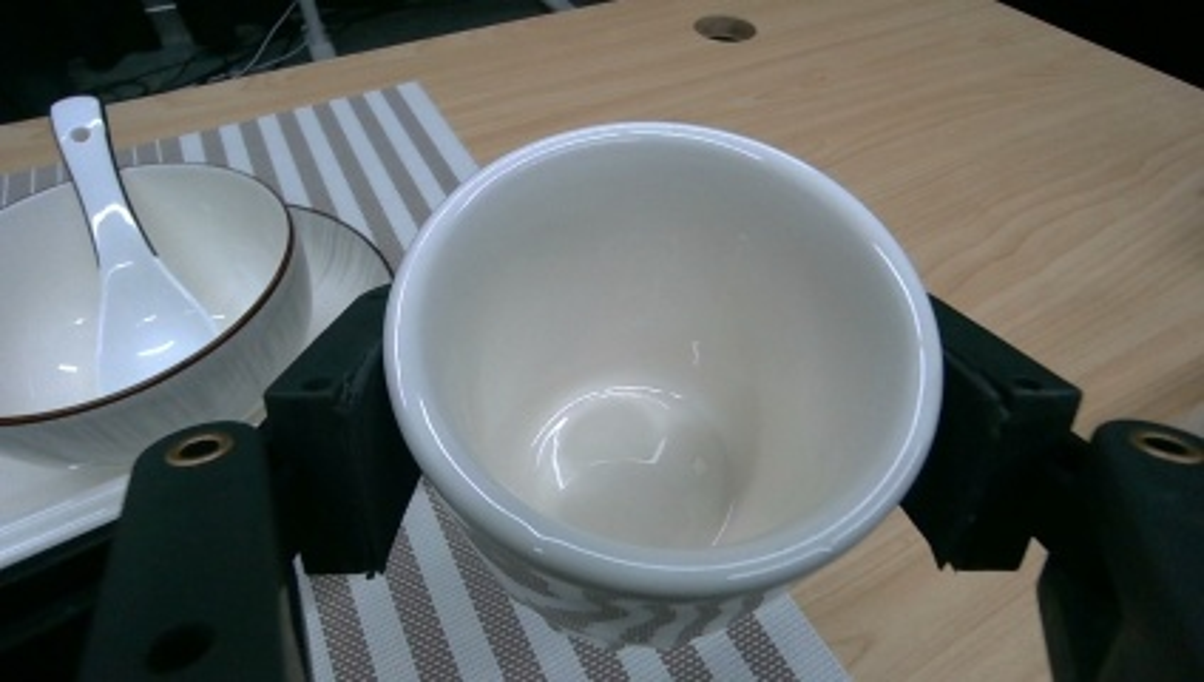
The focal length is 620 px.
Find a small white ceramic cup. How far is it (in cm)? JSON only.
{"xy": [660, 353], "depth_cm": 12.0}
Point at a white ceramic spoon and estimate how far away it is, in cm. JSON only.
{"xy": [120, 268], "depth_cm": 22.2}
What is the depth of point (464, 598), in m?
0.204
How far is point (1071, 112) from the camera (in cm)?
42.5
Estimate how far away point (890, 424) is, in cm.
7.8
